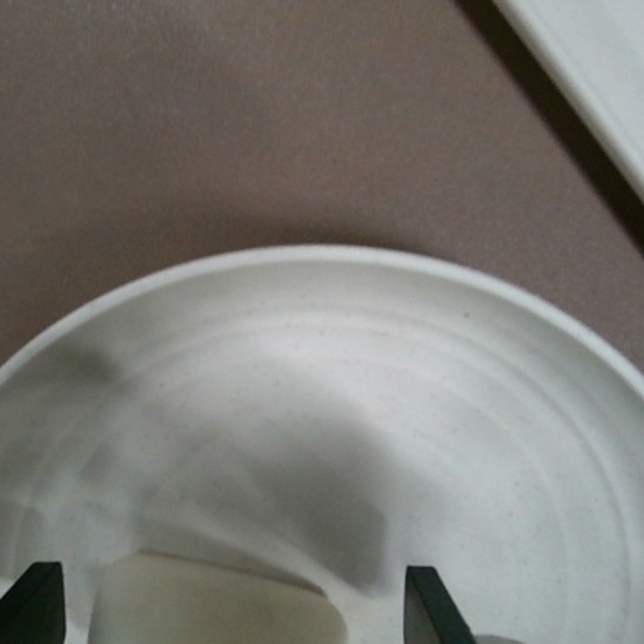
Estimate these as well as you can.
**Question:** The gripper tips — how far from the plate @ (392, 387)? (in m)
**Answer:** 0.074 m

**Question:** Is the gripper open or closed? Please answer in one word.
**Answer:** Open

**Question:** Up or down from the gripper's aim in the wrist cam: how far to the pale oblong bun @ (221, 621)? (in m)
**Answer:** down by 0.005 m

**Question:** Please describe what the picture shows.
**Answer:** The picture shows a whitish round plate on a brownish surface, with a pale, rounded object on the plate between two dark gripper fingers and the edge of another white object in the upper right corner.

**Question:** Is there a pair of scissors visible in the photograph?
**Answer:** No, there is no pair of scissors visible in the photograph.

